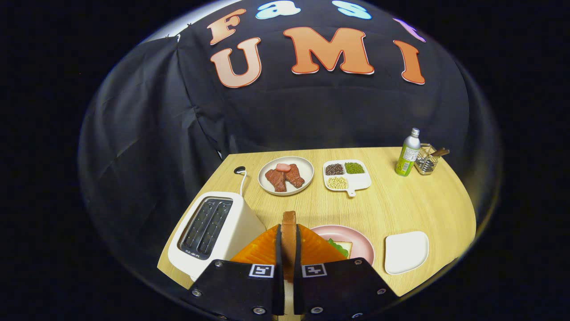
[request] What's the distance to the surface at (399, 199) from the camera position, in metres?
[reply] 0.334 metres
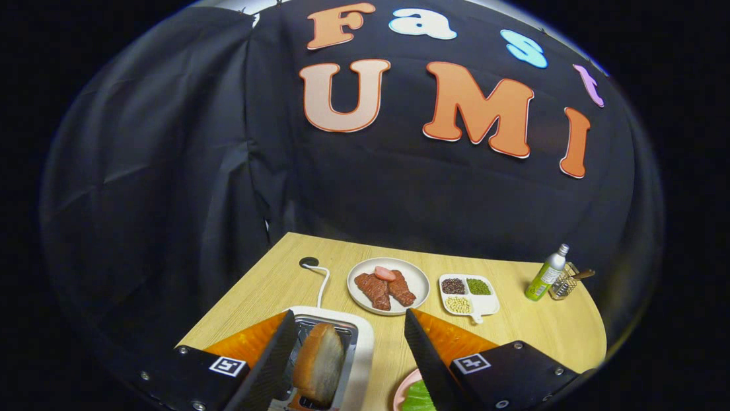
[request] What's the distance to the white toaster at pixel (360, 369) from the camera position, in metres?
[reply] 0.144 metres
